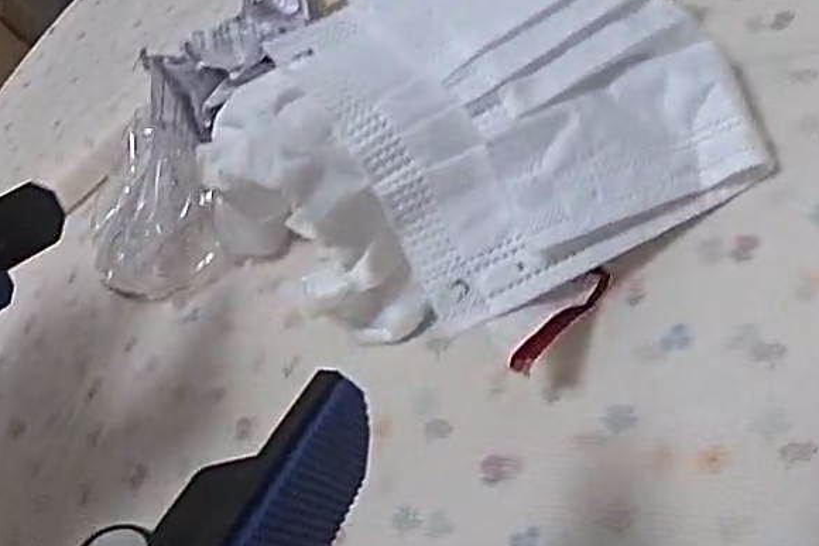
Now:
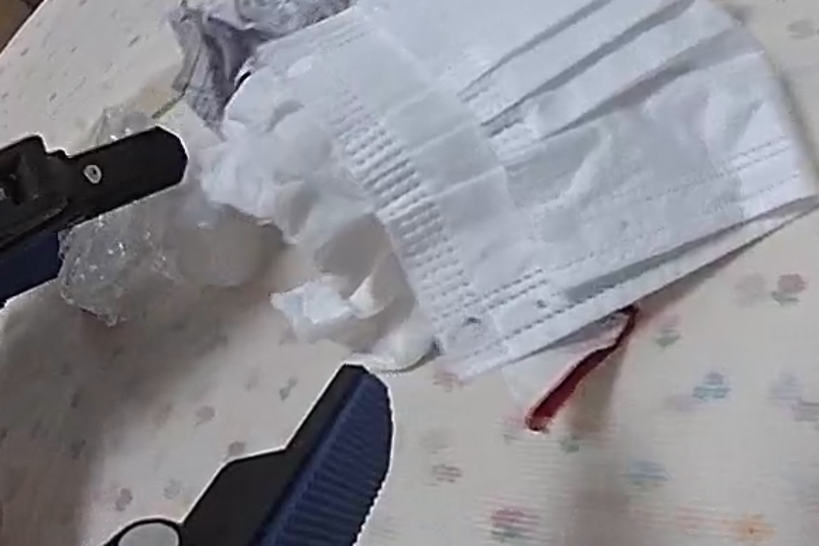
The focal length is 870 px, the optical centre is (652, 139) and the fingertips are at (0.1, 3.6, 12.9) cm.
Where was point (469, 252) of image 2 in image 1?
[455, 221]
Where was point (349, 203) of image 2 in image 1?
[349, 178]
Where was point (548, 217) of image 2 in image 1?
[525, 188]
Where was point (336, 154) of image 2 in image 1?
[336, 134]
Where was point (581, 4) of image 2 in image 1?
[551, 1]
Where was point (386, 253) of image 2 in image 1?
[382, 224]
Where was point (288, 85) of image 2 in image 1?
[290, 76]
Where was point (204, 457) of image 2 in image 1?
[210, 439]
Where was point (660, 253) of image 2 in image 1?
[626, 217]
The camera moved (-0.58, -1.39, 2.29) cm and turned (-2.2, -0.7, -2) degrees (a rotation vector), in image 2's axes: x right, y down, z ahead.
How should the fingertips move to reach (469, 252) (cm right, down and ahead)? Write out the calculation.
In image 1: (455, 221)
Lens distortion: small
With the camera's turn undone = (455, 221) rotated by (2.2, 0.7, 2) degrees = (465, 181)
Shift in y = 181 - 252 = -71 px
Pixels from centre = 181 - 139 = 42 px
Depth = (focal length * move down - pixels from centre * move ahead) / shift = (870 * (-1.39) - 42 * 2.29) / (-71) = (-1209.3 - 96.18) / (-71) = -1305.48 / (-71) = 18.4 cm
Right of the camera = (x - centre x) * depth / focal length = (469 - 652) * 18.4 / 870 = -3.9 cm
Down from the camera = (y - centre y) * depth / focal length = (252 - 139) * 18.4 / 870 = 2.4 cm
From the fingertips = (right, down, depth) - fingertips = (-3.9, 2.4, 18.4) - (0.1, 3.6, 12.9) = (-4.0, -1.2, 5.5) cm
Between the fingers? no
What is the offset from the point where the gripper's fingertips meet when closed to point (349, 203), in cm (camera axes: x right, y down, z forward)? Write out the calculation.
In image 1: (349, 178)
Lens distortion: small
With the camera's turn undone = (349, 178) rotated by (2.2, 0.7, 2) degrees = (361, 134)
Shift in y = 134 - 203 = -69 px
Pixels from centre = 134 - 139 = -5 px
Depth = (focal length * move down - pixels from centre * move ahead) / shift = (870 * (-1.39) - (-5) * 2.29) / (-69) = (-1209.3 - (-11.45)) / (-69) = -1197.85 / (-69) = 17.4 cm
Right of the camera: about -6.3 cm
Down from the camera: about 1.3 cm
From the fingertips = (right, down, depth) - fingertips = (-6.3, 1.3, 17.4) - (0.1, 3.6, 12.9) = (-6.4, -2.3, 4.5) cm
Between the fingers? no
